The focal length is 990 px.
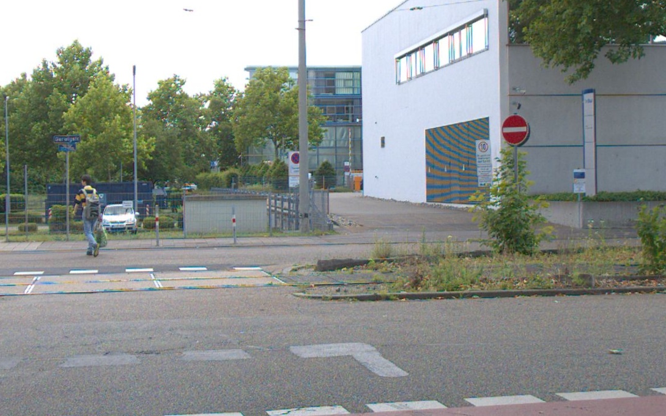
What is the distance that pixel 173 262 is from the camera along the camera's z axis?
20.2 metres

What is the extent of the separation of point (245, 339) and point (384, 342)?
1379mm

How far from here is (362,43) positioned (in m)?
60.4

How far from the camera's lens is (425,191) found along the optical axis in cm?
4795

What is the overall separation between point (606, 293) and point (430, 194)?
33689mm

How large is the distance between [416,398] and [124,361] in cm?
275

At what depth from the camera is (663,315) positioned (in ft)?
37.0

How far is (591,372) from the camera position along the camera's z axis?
7986mm

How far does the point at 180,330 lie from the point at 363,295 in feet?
11.4

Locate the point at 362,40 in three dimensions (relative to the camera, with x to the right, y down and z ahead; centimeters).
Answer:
(176, -975, 6037)

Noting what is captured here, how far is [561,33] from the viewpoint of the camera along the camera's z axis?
100 feet

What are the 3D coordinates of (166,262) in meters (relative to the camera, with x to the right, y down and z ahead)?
(-3.43, 1.07, 20.22)

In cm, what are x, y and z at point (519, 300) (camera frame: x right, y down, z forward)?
(239, 112, 1286)

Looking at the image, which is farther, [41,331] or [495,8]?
[495,8]

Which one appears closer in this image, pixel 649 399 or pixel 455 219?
pixel 649 399

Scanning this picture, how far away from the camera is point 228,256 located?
22276 millimetres

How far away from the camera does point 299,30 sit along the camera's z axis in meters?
30.3

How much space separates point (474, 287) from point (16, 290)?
275 inches

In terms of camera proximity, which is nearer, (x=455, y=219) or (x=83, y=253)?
(x=83, y=253)

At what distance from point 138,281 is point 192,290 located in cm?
183

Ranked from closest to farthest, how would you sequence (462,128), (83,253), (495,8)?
(83,253)
(495,8)
(462,128)

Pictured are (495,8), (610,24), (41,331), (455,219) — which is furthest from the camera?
(495,8)

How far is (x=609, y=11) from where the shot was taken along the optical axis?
2993cm
